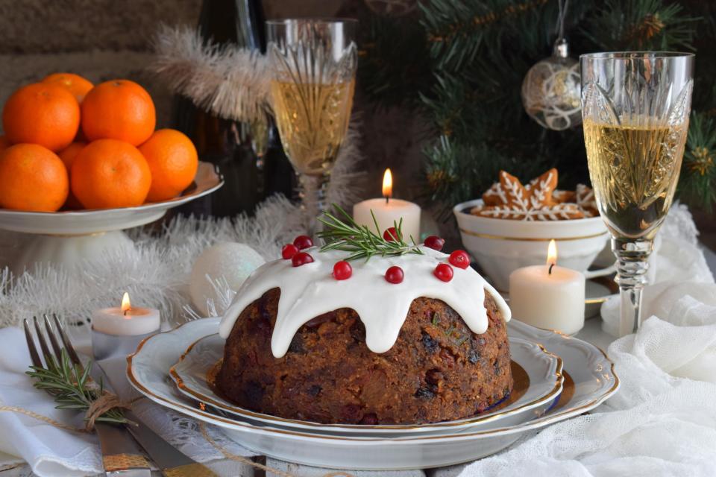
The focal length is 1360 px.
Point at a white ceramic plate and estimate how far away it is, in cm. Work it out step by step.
Location: (355, 449)
Opposite edges: (131, 381), (612, 393)
Size in the image = sqrt((612 - 131)^2 + (393 - 381)^2) = 481 px
Physical size: about 27.5 cm
Distance = focal length * physical size / size in the image = 1360 * 27.5 / 481 = 77.8 cm
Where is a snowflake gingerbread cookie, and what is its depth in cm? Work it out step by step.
Location: (535, 200)
Opposite edges: (470, 210), (593, 201)
Size in the image = sqrt((593 - 470)^2 + (210 - 201)^2) = 123 px
Physical size: about 9.5 cm
Distance = focal length * physical size / size in the image = 1360 * 9.5 / 123 = 105.0 cm
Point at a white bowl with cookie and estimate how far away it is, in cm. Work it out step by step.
Location: (529, 233)
Opposite edges: (460, 232), (608, 236)
Size in the image = sqrt((608 - 460)^2 + (236 - 232)^2) = 148 px
Physical size: about 11.3 cm
Distance = focal length * physical size / size in the image = 1360 * 11.3 / 148 = 103.8 cm
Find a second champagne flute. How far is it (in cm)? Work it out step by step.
Location: (635, 152)
Opposite edges: (628, 333), (639, 51)
Size in the image = sqrt((639 - 628)^2 + (333 - 51)^2) = 282 px
Physical size: about 18.7 cm
Distance = focal length * physical size / size in the image = 1360 * 18.7 / 282 = 90.2 cm
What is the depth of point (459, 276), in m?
0.812
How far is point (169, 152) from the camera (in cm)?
107.8
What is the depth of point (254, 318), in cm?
81.1
